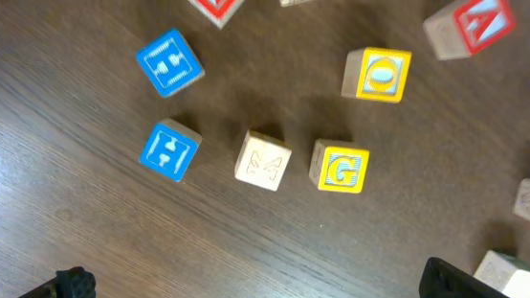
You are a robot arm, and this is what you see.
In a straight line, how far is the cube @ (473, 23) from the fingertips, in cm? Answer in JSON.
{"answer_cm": 21.0}
